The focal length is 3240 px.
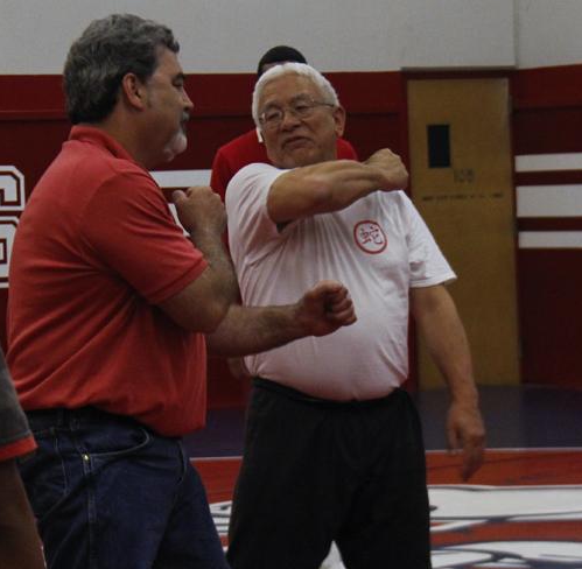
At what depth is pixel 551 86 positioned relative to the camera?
2124cm

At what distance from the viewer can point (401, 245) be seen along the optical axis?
7652mm

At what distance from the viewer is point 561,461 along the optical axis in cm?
1582

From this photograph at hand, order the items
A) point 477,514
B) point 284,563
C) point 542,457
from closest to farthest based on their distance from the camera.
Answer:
point 284,563 → point 477,514 → point 542,457

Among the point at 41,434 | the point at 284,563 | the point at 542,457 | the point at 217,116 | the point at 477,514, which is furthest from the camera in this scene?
the point at 217,116

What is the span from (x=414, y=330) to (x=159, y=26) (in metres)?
14.7

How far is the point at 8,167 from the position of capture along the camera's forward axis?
18.9m

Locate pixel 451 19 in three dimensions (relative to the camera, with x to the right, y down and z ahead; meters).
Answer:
(1.05, -1.73, 21.15)

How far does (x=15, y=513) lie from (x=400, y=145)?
57.3ft

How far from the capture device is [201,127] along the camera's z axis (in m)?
19.9

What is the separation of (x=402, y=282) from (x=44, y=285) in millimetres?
1592

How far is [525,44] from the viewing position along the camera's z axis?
70.6 feet

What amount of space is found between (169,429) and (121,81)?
70 centimetres

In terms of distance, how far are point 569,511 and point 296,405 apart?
239 inches

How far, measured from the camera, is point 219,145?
20.0m

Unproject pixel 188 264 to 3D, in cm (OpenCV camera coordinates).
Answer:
(-20, -4, 622)

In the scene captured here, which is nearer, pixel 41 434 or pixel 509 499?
pixel 41 434

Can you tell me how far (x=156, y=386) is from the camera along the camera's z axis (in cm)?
627

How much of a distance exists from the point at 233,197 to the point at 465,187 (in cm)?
1393

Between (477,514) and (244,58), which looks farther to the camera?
(244,58)

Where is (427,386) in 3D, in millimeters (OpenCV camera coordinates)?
(898, 671, 21310)

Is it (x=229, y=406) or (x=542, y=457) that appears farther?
(x=229, y=406)

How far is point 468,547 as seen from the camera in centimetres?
1218
